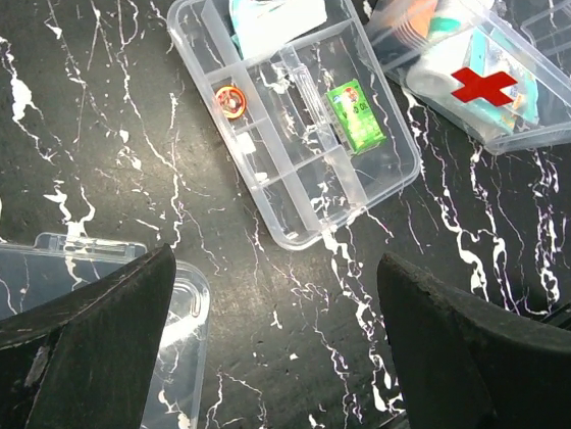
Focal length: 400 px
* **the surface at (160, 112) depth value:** 29 cm
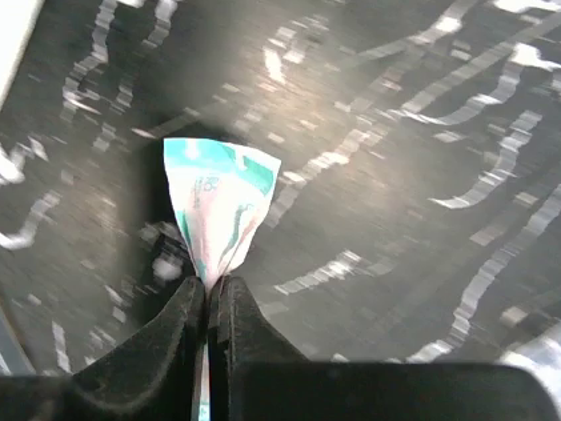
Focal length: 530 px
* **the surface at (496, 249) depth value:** 18 cm
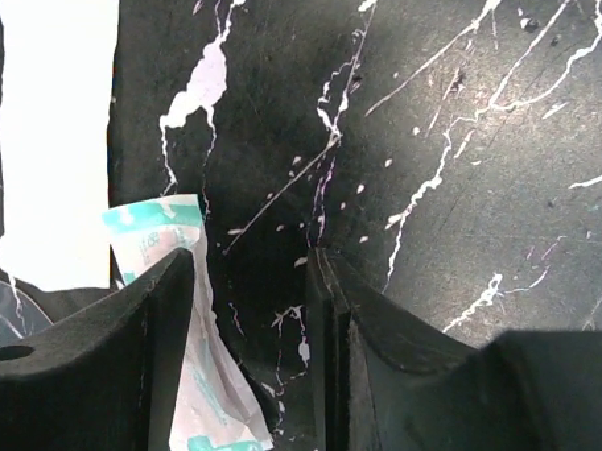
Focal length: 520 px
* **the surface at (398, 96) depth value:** 14 cm
